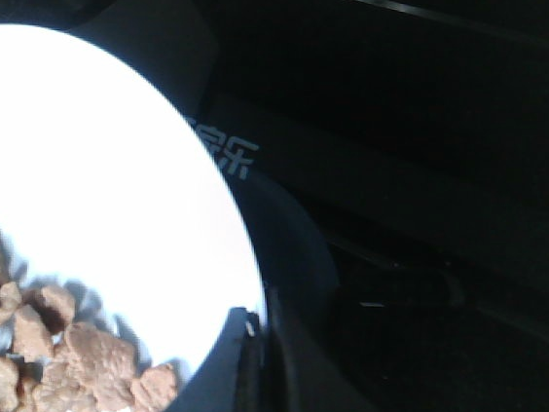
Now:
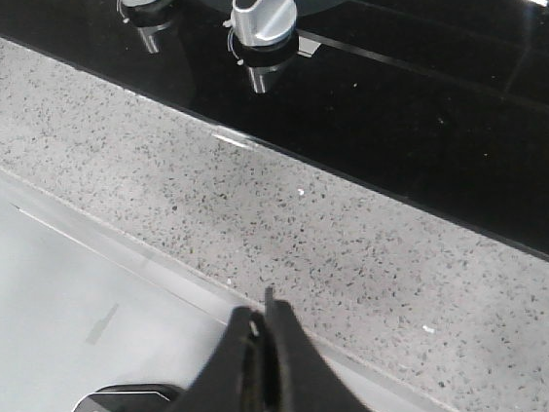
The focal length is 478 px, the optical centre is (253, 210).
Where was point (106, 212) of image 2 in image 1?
out of view
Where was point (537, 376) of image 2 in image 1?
out of view
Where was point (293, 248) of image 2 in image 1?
out of view
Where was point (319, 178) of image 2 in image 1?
out of view
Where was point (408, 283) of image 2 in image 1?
out of view
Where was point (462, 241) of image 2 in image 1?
out of view
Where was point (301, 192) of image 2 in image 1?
out of view
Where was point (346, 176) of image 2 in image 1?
out of view
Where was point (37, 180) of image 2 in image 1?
out of view
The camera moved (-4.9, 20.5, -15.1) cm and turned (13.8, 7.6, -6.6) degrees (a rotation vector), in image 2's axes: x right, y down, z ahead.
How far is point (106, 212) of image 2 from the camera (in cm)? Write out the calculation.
In image 1: out of view, so can't triangulate
Depth ≈ 28.4 cm
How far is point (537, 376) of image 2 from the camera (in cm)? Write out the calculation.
In image 1: out of view, so can't triangulate
Depth ≈ 21.6 cm
